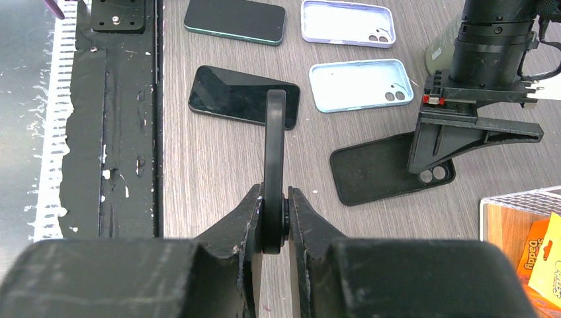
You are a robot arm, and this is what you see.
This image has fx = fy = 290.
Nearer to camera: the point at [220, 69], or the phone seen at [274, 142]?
The phone seen at [274, 142].
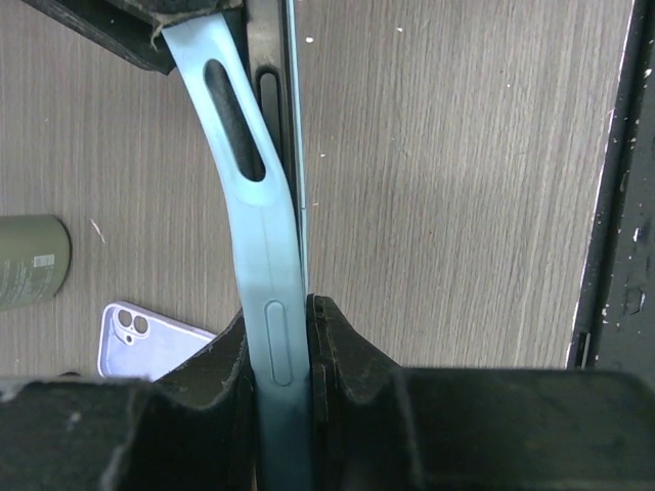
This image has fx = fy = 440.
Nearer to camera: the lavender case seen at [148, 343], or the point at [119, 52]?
The point at [119, 52].
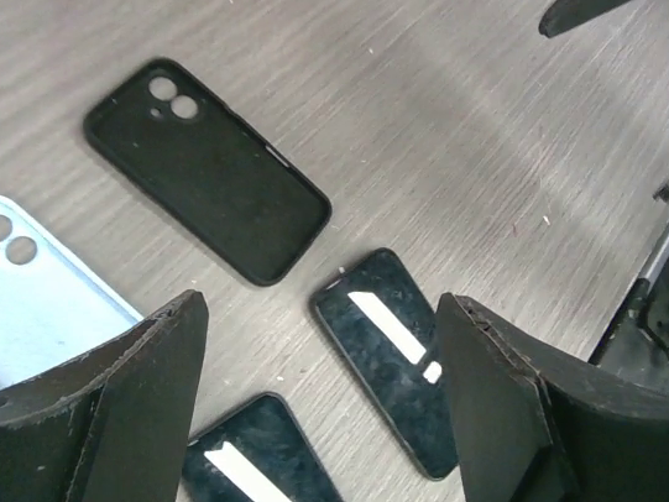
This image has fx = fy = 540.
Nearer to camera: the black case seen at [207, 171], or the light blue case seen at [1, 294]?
The light blue case.
